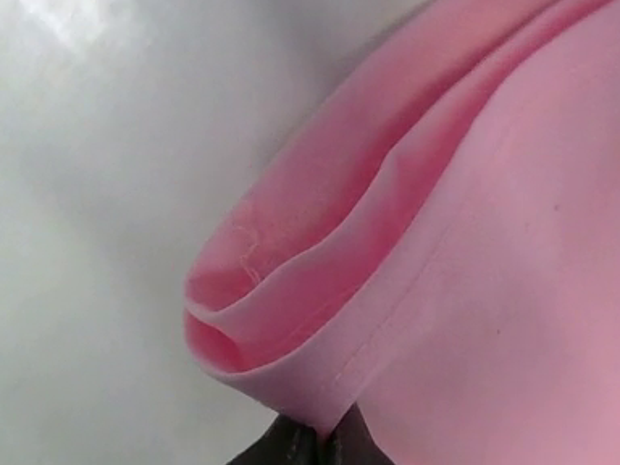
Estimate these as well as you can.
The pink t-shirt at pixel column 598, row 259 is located 95 millimeters from the end effector's fingertips.
